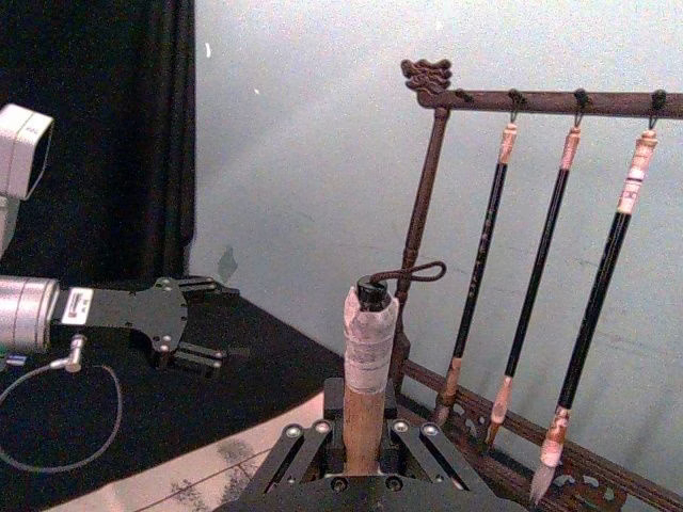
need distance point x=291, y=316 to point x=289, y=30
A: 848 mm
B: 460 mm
B

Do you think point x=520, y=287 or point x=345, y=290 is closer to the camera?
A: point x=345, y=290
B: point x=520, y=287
B

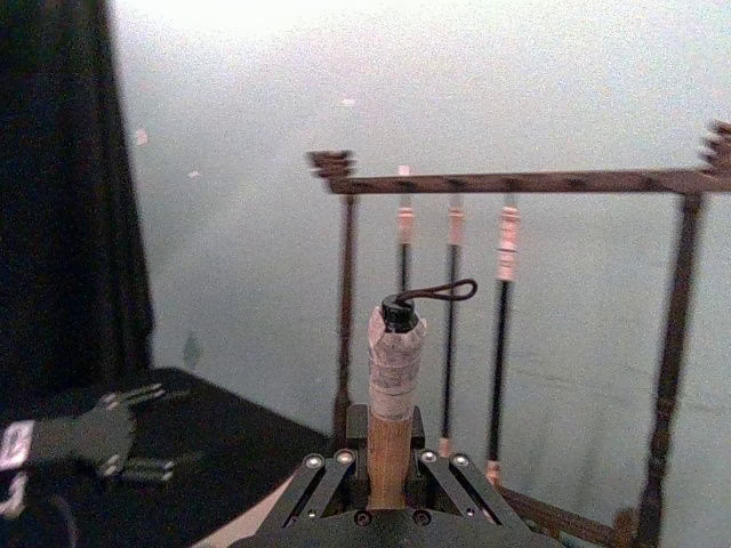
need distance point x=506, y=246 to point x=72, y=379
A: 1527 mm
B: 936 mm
B

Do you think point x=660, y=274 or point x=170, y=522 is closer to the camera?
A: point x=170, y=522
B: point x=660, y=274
B

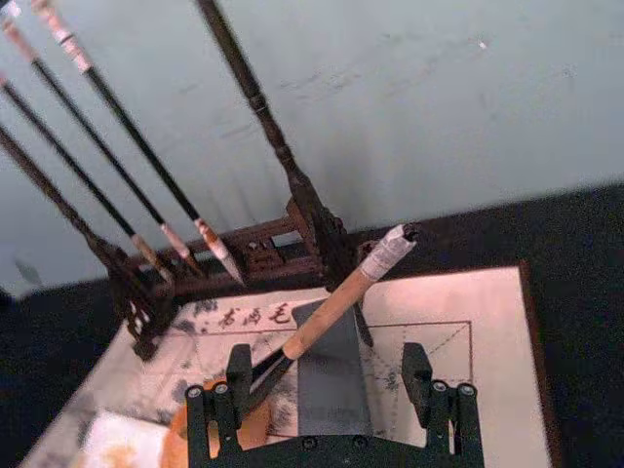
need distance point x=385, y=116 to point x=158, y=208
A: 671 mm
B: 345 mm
B

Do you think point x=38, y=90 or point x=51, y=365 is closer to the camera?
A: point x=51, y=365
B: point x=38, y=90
B

